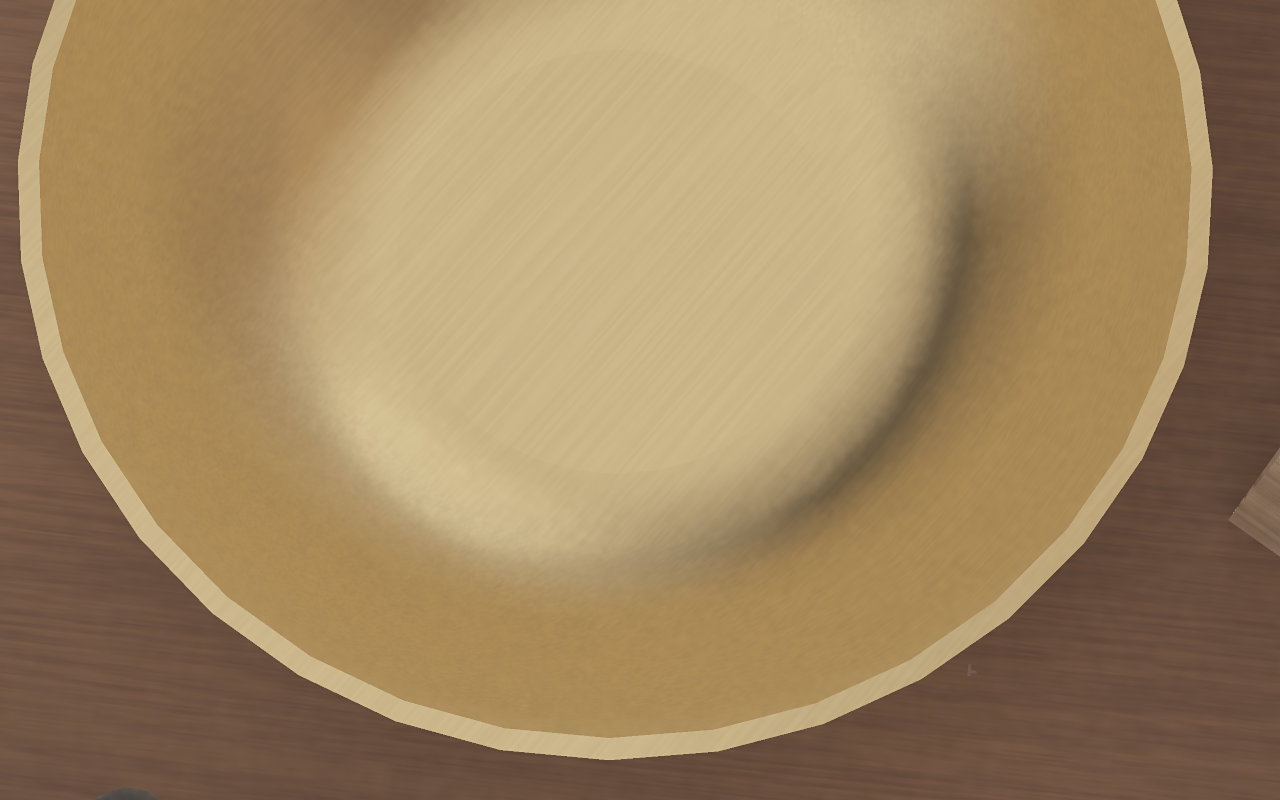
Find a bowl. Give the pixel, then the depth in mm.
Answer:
(614, 332), 495 mm

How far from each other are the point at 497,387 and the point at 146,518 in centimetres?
7.1

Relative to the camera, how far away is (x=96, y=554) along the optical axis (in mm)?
490

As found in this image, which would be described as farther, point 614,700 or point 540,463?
point 540,463

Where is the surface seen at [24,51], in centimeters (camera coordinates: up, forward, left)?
(5.5, 51.1, 9.8)

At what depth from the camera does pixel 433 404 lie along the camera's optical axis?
492 mm

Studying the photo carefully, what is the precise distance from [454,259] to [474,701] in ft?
0.268

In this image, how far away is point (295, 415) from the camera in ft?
1.588

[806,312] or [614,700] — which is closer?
[614,700]

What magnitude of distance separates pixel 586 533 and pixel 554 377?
0.083ft

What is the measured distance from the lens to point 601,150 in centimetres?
50.2

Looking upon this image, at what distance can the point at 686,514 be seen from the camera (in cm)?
48.6

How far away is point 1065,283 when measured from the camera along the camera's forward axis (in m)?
0.477

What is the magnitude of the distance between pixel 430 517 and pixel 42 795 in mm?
71

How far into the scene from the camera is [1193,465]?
493mm

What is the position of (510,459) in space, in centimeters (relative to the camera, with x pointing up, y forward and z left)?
(-0.9, 48.9, 2.0)

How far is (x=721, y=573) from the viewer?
0.479 metres
